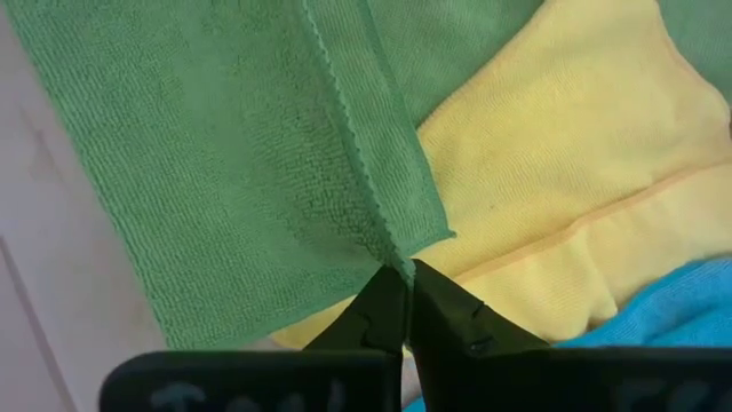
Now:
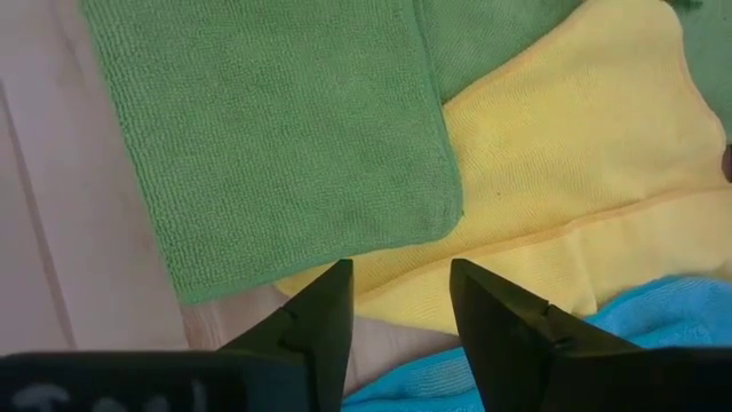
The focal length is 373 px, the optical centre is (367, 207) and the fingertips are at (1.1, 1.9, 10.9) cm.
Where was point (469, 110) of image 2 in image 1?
[445, 129]
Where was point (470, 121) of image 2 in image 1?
[448, 140]
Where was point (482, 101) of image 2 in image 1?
[457, 117]
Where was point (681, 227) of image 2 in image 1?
[696, 207]
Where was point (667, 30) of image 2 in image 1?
[642, 7]
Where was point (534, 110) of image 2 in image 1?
[515, 116]
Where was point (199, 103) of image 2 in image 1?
[177, 159]
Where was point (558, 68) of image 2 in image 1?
[533, 68]
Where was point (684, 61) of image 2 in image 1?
[667, 35]
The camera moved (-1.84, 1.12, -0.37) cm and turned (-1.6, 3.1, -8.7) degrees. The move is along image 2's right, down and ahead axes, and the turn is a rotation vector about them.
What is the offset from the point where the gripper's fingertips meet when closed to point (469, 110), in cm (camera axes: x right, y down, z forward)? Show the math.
Same point in image 1: (445, 129)
Lens distortion: small
Corrected for the turn = (445, 129) rotated by (1.6, -3.1, 8.7) degrees = (436, 130)
Disparity in x = 436 - 469 = -33 px
Pixels from centre = 436 - 367 = 69 px
Depth = (focal length × move right - pixels from centre × move ahead) / disparity = (373 × (-1.84) - 69 × (-0.37)) / (-33) = (-686.32 - (-25.53)) / (-33) = -660.79 / (-33) = 20.0 cm
Right of the camera = (x - centre x) × depth / focal length = (469 - 367) × 20.0 / 373 = 5.5 cm
Down from the camera = (y - centre y) × depth / focal length = (110 - 207) × 20.0 / 373 = -5.2 cm
Offset = (right, down, depth) - fingertips = (5.5, -5.2, 20.0) - (1.1, 1.9, 10.9) = (4.4, -7.1, 9.1) cm
Between the fingers? no
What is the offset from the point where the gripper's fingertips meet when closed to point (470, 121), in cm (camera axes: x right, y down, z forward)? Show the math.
Same point in image 1: (448, 140)
Lens distortion: small
Corrected for the turn = (448, 140) rotated by (1.6, -3.1, 8.7) degrees = (437, 141)
Disparity in x = 437 - 470 = -33 px
Pixels from centre = 437 - 367 = 70 px
Depth = (focal length × move right - pixels from centre × move ahead) / disparity = (373 × (-1.84) - 70 × (-0.37)) / (-33) = (-686.32 - (-25.9)) / (-33) = -660.42 / (-33) = 20.0 cm
Right of the camera = (x - centre x) × depth / focal length = (470 - 367) × 20.0 / 373 = 5.5 cm
Down from the camera = (y - centre y) × depth / focal length = (121 - 207) × 20.0 / 373 = -4.6 cm
Offset = (right, down, depth) - fingertips = (5.5, -4.6, 20.0) - (1.1, 1.9, 10.9) = (4.4, -6.5, 9.1) cm
Between the fingers? no
